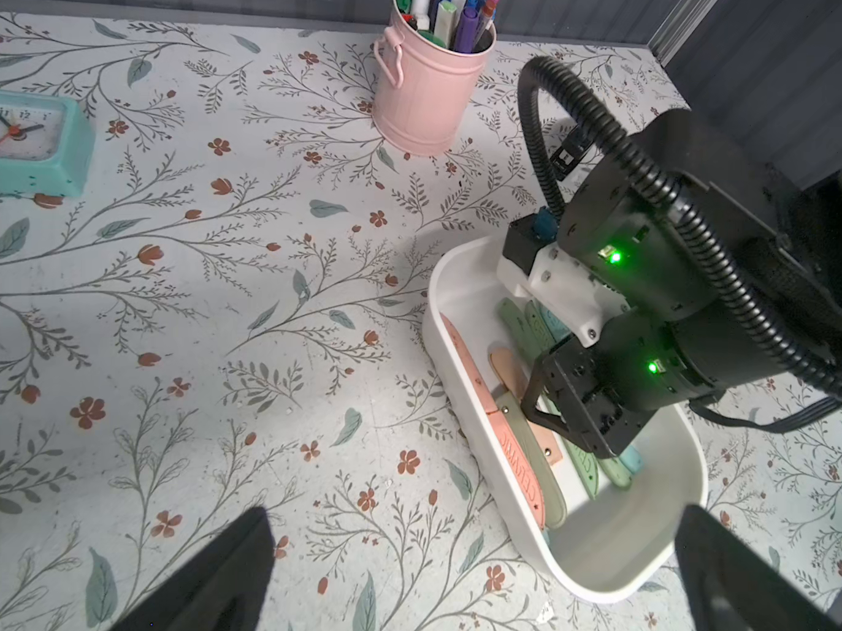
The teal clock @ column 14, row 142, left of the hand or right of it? left
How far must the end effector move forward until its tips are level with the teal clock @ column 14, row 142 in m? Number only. 0.222
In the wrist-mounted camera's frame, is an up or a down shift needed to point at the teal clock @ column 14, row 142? up
